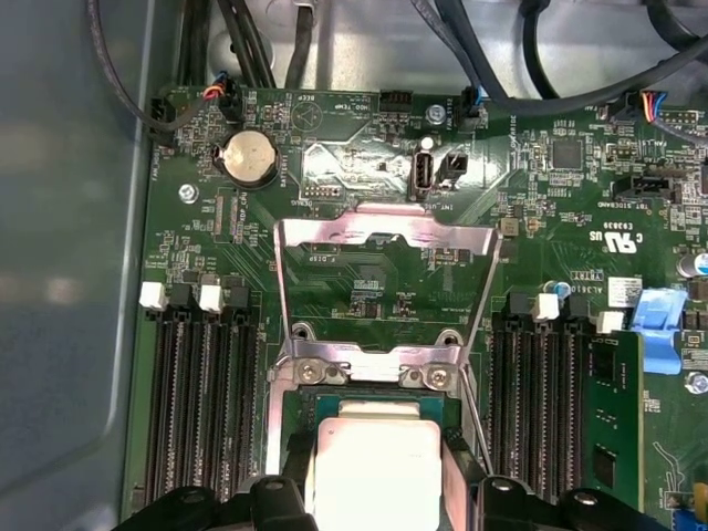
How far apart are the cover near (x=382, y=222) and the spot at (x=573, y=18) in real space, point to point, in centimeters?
That's roughly 12.8 cm.
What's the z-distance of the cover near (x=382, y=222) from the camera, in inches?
It's about 6.6 in away.
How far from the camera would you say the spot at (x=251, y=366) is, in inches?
Roughly 6.3 in.
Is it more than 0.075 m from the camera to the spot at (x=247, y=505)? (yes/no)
Yes.
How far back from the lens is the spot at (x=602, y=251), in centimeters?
Maybe 16.7 cm.
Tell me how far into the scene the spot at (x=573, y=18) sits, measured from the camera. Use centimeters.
About 19.0 cm.
